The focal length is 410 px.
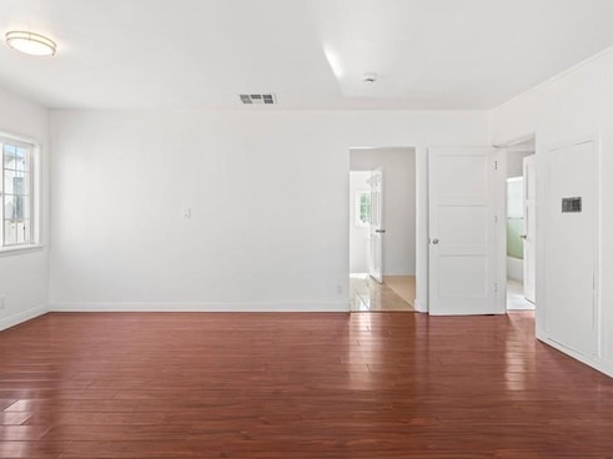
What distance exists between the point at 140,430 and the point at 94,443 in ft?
0.84

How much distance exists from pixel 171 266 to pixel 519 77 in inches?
178

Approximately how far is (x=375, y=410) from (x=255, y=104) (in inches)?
145

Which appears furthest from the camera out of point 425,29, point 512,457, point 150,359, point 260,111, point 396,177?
point 396,177

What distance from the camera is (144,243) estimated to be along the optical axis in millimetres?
5235

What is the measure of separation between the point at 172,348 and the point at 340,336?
67.3 inches

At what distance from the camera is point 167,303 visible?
5298mm

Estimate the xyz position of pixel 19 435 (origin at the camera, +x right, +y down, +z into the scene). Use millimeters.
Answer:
(-1692, 1216, 2290)

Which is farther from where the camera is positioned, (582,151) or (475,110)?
(475,110)

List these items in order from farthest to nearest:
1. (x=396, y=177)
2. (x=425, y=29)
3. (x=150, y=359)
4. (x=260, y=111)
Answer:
(x=396, y=177)
(x=260, y=111)
(x=150, y=359)
(x=425, y=29)

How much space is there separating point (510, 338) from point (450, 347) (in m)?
0.79

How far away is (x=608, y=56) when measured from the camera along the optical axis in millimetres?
3449

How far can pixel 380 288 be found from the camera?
7135 mm

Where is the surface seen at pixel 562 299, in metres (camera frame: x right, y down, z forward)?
(2.40, 0.66, 4.08)

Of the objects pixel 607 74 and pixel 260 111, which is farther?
pixel 260 111

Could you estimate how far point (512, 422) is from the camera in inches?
106

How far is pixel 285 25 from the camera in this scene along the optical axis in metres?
2.83

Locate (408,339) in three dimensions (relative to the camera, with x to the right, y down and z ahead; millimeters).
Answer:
(1027, 1121, 4280)

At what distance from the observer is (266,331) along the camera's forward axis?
449cm

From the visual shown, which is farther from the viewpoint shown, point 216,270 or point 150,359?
point 216,270

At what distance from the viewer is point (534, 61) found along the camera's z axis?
3705 mm

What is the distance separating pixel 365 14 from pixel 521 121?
2.87 metres

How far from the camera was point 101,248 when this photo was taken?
204 inches
